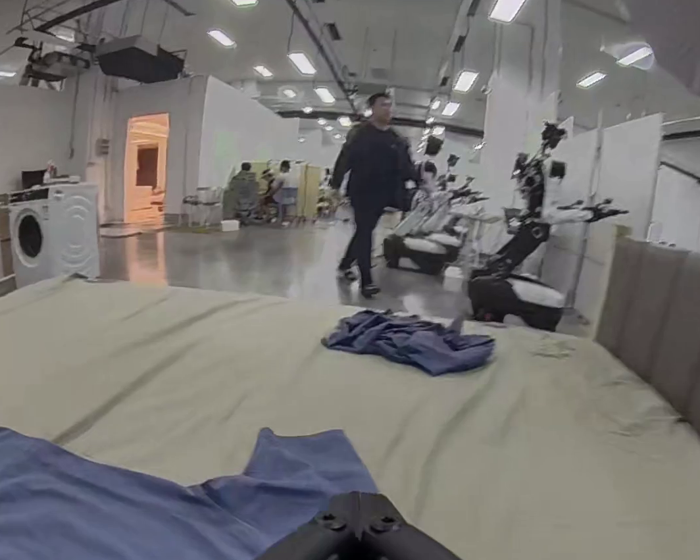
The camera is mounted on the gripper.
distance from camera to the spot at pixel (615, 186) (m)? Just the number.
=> 2.53
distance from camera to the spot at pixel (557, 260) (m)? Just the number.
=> 3.67
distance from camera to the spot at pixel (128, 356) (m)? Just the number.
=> 0.65
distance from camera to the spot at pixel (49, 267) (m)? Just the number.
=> 2.32
